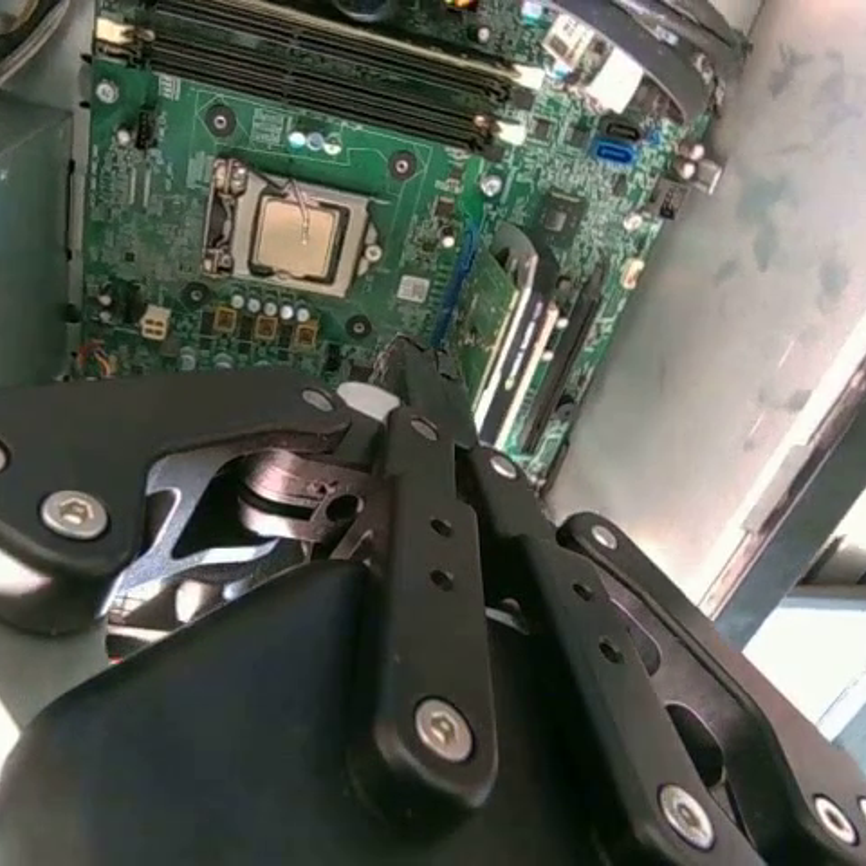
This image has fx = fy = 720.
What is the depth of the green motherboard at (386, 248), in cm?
31.8
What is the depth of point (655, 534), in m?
0.291
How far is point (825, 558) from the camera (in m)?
0.460
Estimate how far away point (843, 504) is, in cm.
19.9
